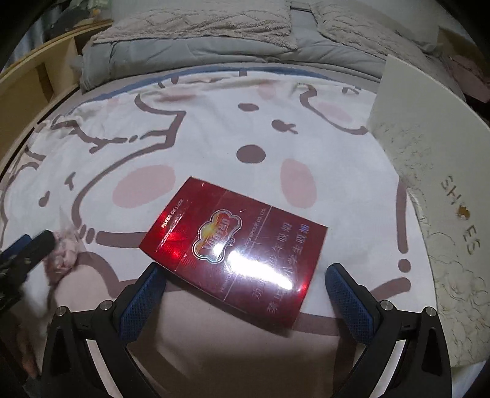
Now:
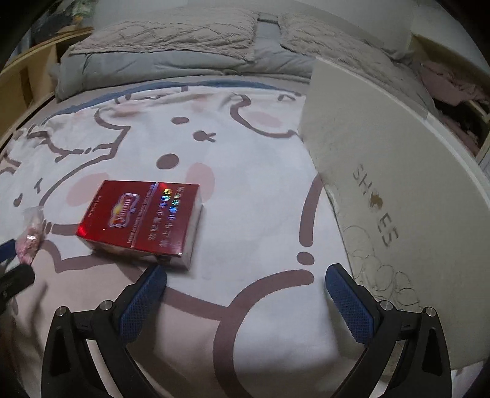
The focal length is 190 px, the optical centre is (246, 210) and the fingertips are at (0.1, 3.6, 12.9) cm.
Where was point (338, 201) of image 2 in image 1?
[423, 207]
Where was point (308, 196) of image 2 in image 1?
[397, 201]
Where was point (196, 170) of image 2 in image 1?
[290, 167]
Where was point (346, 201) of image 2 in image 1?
[433, 208]
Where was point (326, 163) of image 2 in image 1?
[409, 167]
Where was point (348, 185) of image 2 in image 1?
[434, 193]
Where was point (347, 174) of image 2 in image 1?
[433, 181]
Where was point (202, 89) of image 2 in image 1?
[263, 75]
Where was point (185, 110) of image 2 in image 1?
[251, 96]
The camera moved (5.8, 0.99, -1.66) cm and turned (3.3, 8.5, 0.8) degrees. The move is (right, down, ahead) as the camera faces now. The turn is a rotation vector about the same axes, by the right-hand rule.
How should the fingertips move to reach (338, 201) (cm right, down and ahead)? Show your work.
Same point in image 1: (423, 207)
Lens distortion: too large to triangulate
Estimated depth ~ 15.0 cm
Right of the camera ~ 8.0 cm
Down from the camera ~ -0.8 cm
From the fingertips = (right, down, depth) - fingertips = (8.0, -0.8, 15.0) - (0.1, 3.6, 12.9) = (7.9, -4.4, 2.1) cm
Is that point where the fingertips would close? no
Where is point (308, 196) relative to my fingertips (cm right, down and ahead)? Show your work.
Same point in image 1: (397, 201)
Lens distortion: too large to triangulate
Estimated depth ~ 16.4 cm
Right of the camera ~ 5.6 cm
Down from the camera ~ -1.3 cm
From the fingertips = (right, down, depth) - fingertips = (5.6, -1.3, 16.4) - (0.1, 3.6, 12.9) = (5.5, -4.9, 3.5) cm
Is that point where the fingertips would close? no
